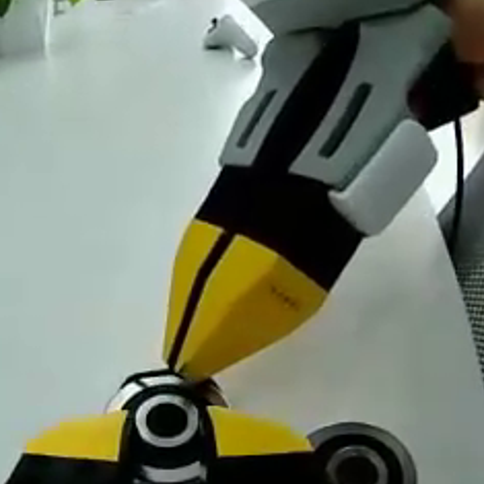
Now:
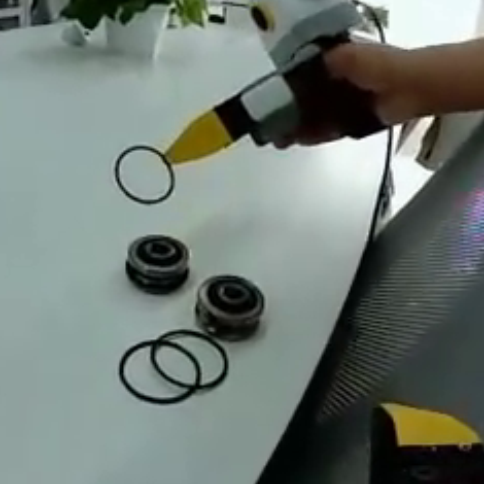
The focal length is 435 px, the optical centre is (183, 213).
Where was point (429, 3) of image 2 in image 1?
out of view
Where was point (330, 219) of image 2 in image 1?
hidden
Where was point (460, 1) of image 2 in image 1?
out of view
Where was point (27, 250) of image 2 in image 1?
out of view
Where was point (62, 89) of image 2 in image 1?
out of view
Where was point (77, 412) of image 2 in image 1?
out of view
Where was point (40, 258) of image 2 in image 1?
out of view
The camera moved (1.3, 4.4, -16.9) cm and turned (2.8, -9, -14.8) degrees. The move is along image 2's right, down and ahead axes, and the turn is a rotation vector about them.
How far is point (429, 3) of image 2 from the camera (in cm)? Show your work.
Match in image 1: out of view, so can't triangulate
Depth by eye ≈ 440.6 cm
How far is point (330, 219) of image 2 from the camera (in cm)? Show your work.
Match in image 1: hidden, so can't triangulate
Depth by eye ≈ 39.6 cm
